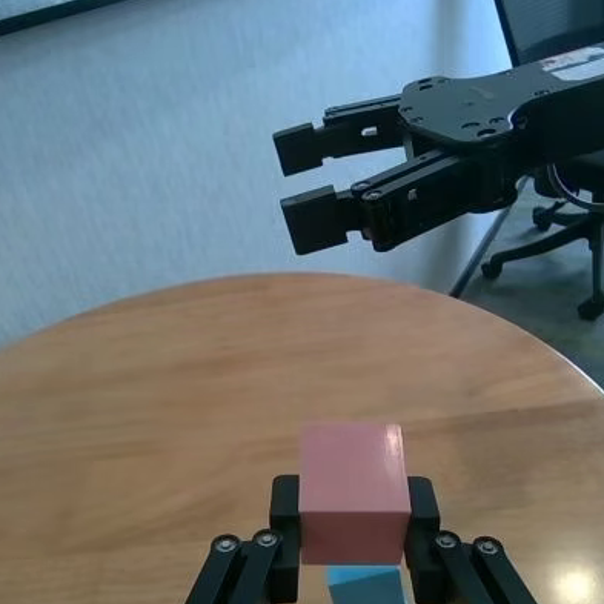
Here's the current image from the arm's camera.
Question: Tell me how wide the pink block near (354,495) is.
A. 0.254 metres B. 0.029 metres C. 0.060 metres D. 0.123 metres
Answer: B. 0.029 metres

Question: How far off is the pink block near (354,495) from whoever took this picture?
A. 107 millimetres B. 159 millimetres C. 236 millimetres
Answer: B. 159 millimetres

